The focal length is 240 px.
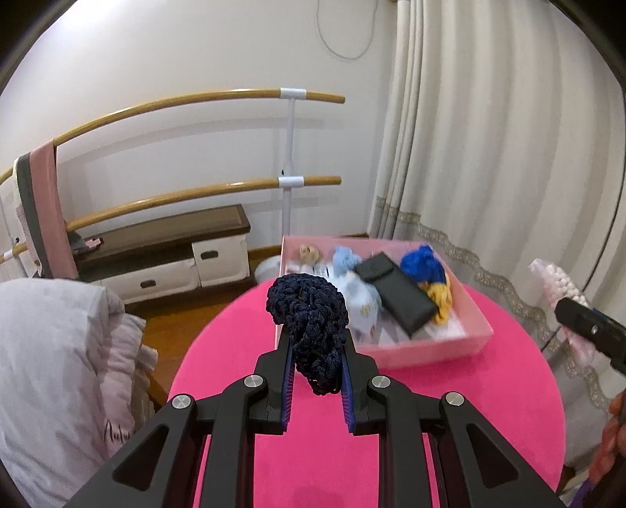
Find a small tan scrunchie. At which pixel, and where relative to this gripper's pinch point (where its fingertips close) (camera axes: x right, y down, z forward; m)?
(310,253), offset (0.001, -0.068, 0.280)

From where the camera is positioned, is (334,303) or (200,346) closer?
(334,303)

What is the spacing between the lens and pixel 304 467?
0.19 metres

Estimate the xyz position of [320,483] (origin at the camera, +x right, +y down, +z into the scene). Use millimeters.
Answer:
(11, 210, 181)

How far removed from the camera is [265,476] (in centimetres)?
18.4

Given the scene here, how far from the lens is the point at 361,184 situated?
65.53 inches

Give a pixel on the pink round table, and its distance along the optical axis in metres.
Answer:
(486, 397), 0.239 metres

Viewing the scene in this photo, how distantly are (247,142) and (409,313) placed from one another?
1.30 metres

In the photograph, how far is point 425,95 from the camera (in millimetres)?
985

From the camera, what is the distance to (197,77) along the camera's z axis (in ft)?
2.83

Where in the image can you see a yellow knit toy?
[440, 299]

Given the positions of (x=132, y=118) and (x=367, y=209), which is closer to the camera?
(x=132, y=118)

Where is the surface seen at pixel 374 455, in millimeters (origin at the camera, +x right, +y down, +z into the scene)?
(68, 193, 204)

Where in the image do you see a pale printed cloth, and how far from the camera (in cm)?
(364, 303), 28.1 cm

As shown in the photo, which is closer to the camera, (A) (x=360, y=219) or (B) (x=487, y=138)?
(B) (x=487, y=138)

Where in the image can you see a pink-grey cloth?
(39, 211)

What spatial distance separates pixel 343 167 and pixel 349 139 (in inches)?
7.84

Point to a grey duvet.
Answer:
(51, 360)

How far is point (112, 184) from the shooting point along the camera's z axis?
1.04 m

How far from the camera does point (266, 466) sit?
0.19m

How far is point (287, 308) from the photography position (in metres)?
0.11

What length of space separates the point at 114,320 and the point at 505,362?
78.6 cm

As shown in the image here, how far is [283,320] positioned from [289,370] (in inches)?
1.20
